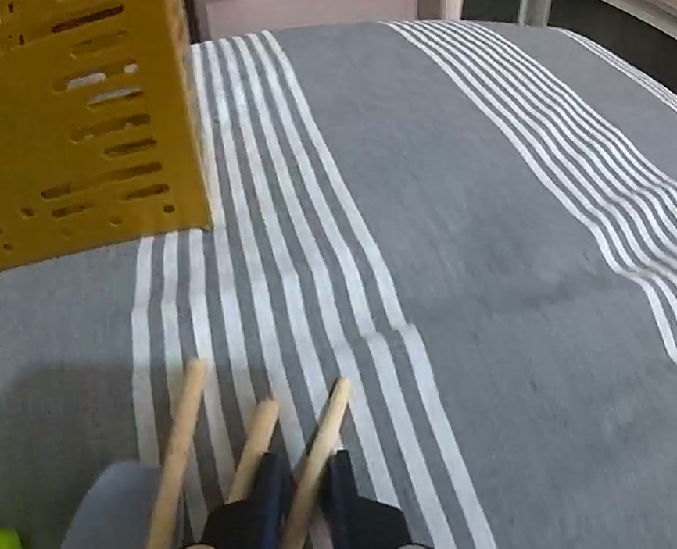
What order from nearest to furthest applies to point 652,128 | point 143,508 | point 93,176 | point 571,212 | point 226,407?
point 143,508 → point 226,407 → point 93,176 → point 571,212 → point 652,128

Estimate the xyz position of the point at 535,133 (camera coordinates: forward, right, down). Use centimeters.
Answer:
(23.6, 10.5, -7.7)

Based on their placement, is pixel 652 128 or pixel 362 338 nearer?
pixel 362 338

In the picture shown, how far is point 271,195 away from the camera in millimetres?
197

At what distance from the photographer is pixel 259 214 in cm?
18.9

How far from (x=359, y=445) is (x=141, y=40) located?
138 mm

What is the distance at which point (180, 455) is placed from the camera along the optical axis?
0.114 meters

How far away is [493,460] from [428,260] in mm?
75

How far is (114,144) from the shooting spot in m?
0.153

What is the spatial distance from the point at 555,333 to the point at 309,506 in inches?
3.80

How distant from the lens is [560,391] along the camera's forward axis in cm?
13.4

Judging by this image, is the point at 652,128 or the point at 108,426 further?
the point at 652,128

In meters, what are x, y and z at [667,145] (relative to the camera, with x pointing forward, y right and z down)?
(0.241, 0.203, -0.087)

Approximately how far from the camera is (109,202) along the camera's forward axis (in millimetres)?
169

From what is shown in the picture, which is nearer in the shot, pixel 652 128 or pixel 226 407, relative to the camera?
pixel 226 407

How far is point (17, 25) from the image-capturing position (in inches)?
4.33

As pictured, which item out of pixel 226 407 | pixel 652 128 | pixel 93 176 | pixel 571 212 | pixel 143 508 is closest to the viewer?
pixel 143 508

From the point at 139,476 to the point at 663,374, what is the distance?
0.554ft

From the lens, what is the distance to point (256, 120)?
239 millimetres

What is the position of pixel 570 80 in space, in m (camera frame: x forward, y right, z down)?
(0.292, 0.163, -0.141)

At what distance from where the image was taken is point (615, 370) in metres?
0.139

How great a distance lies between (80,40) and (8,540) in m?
0.148

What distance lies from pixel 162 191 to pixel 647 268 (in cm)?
19.6
